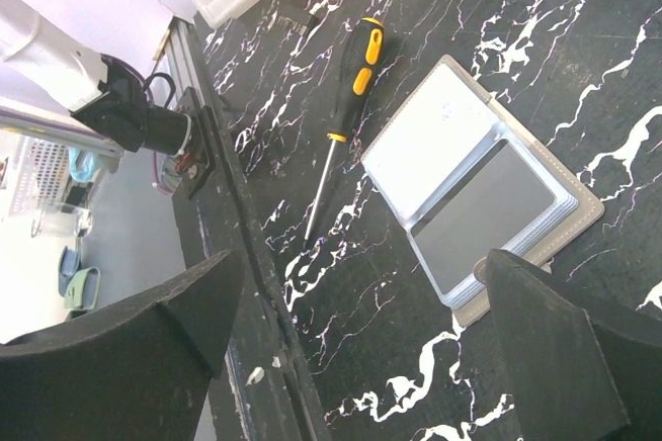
what depth is the yellow-black handle at column 363, row 43 at
Reply in plain English. -> The yellow-black handle at column 363, row 43 lies at roughly 35.2 centimeters from the camera.
Let's figure out how wide the yellow-black handle at column 363, row 43 is. Reply in plain English. -> Measured across, the yellow-black handle at column 363, row 43 comes to 2.7 centimeters.
Need the yellow-black handle at column 363, row 43's length. Reply in plain English. -> From one end to the other, the yellow-black handle at column 363, row 43 is roughly 10.1 centimeters.
